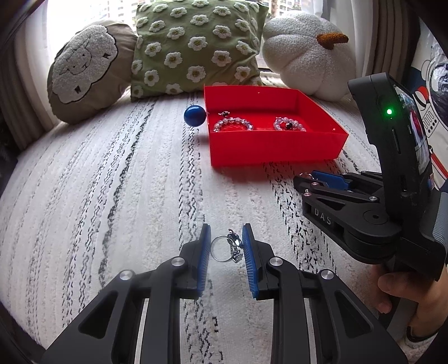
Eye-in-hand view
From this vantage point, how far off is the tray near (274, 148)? About 201 millimetres
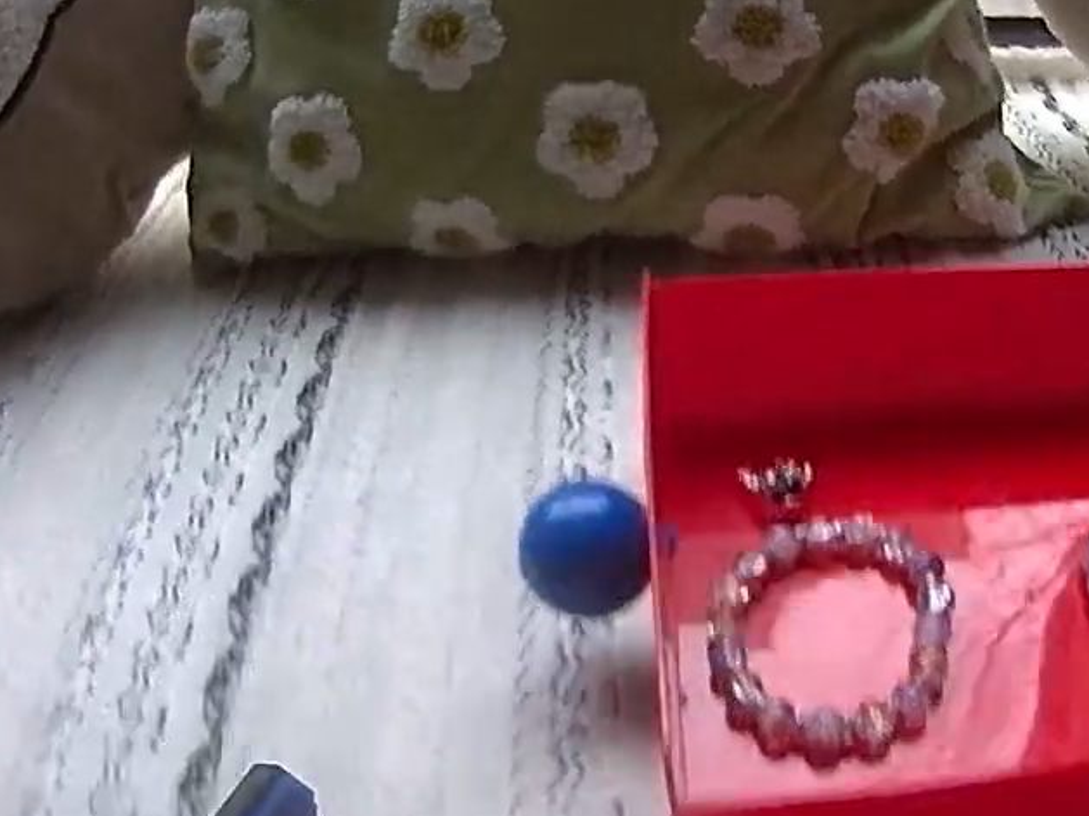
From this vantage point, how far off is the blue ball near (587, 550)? About 249 millimetres
